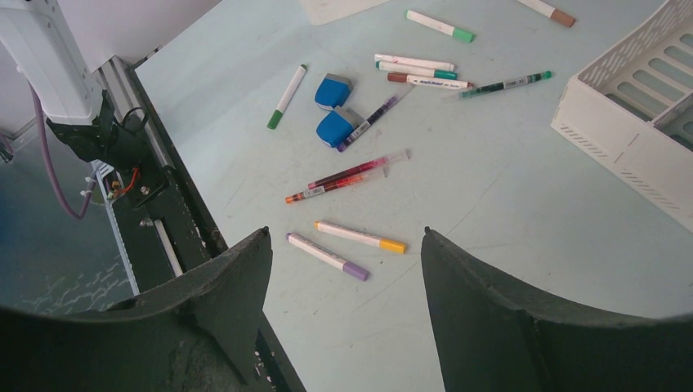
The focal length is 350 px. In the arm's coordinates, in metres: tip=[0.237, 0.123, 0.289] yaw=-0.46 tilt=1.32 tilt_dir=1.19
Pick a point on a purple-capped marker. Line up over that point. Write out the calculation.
Purple-capped marker: at (350, 269)
Going straight down, the gripper lands at: (416, 308)
Offset right in the image ~ -0.075 m
Offset up in the image ~ 0.048 m
Image right, in the arm's axes = (cos(yaw), sin(yaw)) = (cos(-0.46), sin(-0.46)) = (0.896, -0.444)
Image up, in the arm's axes = (-sin(yaw), cos(yaw)) = (0.444, 0.896)
Move = offset right * image right + offset up * image up = -0.075 * (0.896, -0.444) + 0.048 * (0.444, 0.896) = (-0.046, 0.076) m
Goal = tip + move = (0.237, 0.123) + (-0.046, 0.076) = (0.191, 0.199) m
Length of the move = sqrt((-0.046)**2 + 0.076**2) = 0.089 m
Lined up already (within 0.02 m)? 0.089 >= 0.02, so no
